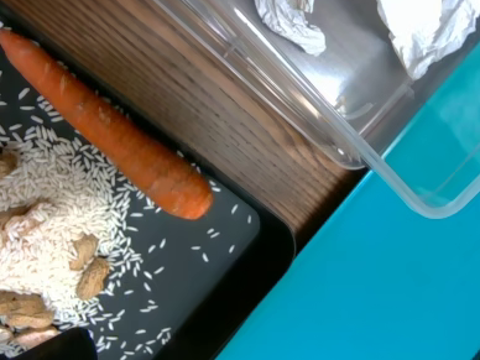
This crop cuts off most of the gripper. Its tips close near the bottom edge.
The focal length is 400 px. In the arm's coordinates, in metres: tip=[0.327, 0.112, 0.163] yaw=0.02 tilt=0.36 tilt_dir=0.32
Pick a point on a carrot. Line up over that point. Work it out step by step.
Carrot: at (156, 170)
Spot straight below the gripper: (199, 185)
Error right in the picture ~ -0.021 m
Error up in the picture ~ 0.009 m
Picture right, in the arm's axes = (cos(yaw), sin(yaw)) = (cos(0.02), sin(0.02)) = (1.000, 0.020)
Picture up, in the arm's axes = (-sin(yaw), cos(yaw)) = (-0.020, 1.000)
Move = error right * picture right + error up * picture up = -0.021 * (1.000, 0.020) + 0.009 * (-0.020, 1.000) = (-0.021, 0.009) m
Target = tip + move = (0.327, 0.112) + (-0.021, 0.009) = (0.306, 0.121) m
Distance to move = sqrt((-0.021)**2 + 0.009**2) = 0.023 m
Lined up to begin with (within 0.02 m)? 0.023 >= 0.02, so no
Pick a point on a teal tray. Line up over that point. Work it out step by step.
Teal tray: at (349, 354)
Spot straight below the gripper: (199, 185)
Error right in the picture ~ 0.119 m
Error up in the picture ~ -0.169 m
Picture right, in the arm's axes = (cos(yaw), sin(yaw)) = (cos(0.02), sin(0.02)) = (1.000, 0.020)
Picture up, in the arm's axes = (-sin(yaw), cos(yaw)) = (-0.020, 1.000)
Move = error right * picture right + error up * picture up = 0.119 * (1.000, 0.020) + (-0.169) * (-0.020, 1.000) = (0.122, -0.167) m
Target = tip + move = (0.327, 0.112) + (0.122, -0.167) = (0.449, -0.055) m
Distance to move = sqrt(0.122**2 + (-0.167)**2) = 0.207 m
Lined up to begin with (within 0.02 m)? 0.207 >= 0.02, so no
